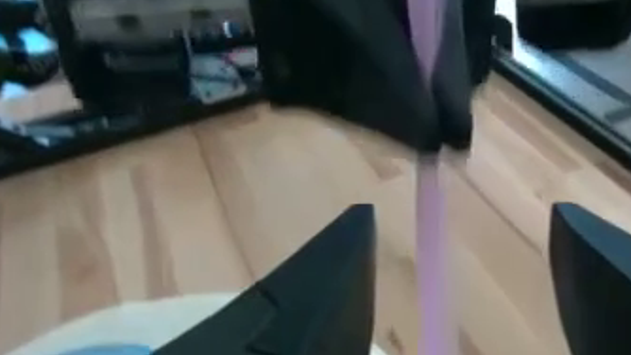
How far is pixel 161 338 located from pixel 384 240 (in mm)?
185

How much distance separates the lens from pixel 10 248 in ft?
1.93

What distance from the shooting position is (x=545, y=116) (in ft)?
2.07

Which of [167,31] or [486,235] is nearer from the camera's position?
[167,31]

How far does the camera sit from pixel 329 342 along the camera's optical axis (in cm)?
7.1

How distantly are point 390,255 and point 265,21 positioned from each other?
365 mm

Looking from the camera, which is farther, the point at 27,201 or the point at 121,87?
the point at 27,201

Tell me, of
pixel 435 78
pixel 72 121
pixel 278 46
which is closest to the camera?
pixel 435 78

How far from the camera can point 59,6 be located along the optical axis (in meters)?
0.17

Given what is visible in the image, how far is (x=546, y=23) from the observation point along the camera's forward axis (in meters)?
0.20

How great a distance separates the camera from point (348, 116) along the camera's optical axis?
16.0 centimetres

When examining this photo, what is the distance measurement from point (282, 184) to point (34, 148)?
0.839 ft

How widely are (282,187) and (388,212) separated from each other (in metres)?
0.11

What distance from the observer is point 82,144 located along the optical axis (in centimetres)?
68.0

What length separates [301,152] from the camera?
0.64m

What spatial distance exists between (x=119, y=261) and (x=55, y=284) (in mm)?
49

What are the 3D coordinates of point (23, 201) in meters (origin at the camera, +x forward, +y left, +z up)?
(0.640, 0.273, -0.021)

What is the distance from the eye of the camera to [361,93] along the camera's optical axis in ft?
0.48

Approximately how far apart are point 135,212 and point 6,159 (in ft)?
0.54

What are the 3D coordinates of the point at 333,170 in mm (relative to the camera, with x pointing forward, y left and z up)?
(609, -20, 7)

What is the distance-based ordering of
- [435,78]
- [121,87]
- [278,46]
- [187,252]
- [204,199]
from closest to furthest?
[435,78], [278,46], [121,87], [187,252], [204,199]

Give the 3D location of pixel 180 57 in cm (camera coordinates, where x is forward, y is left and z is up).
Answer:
(19.9, 4.1, 3.8)

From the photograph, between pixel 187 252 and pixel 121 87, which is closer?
pixel 121 87
